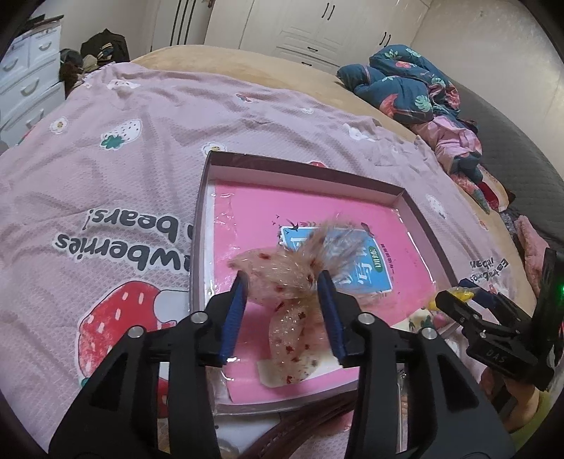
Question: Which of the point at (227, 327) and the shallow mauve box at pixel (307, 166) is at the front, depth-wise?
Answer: the point at (227, 327)

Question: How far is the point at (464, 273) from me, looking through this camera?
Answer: around 28.3cm

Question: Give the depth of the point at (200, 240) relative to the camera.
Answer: around 16.4cm

